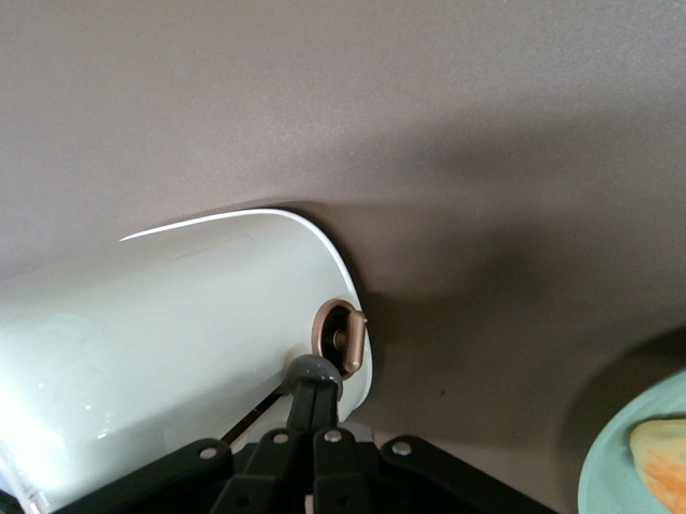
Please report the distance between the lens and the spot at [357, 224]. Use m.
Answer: Estimated at 0.227 m.
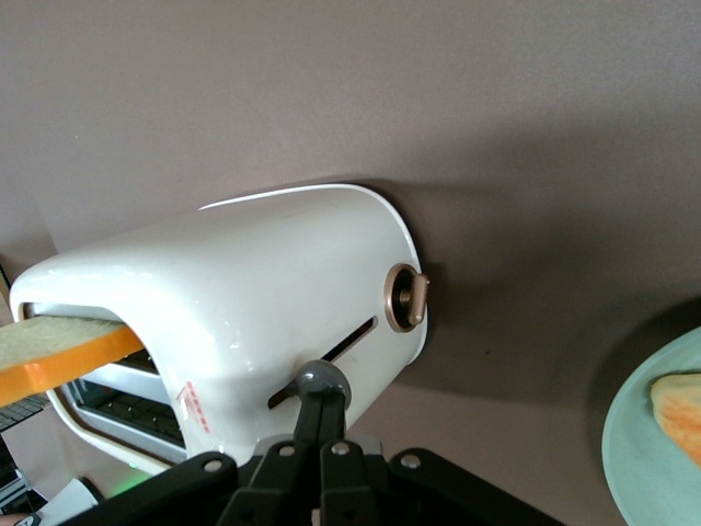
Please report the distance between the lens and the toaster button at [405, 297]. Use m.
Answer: Estimated at 0.242 m.
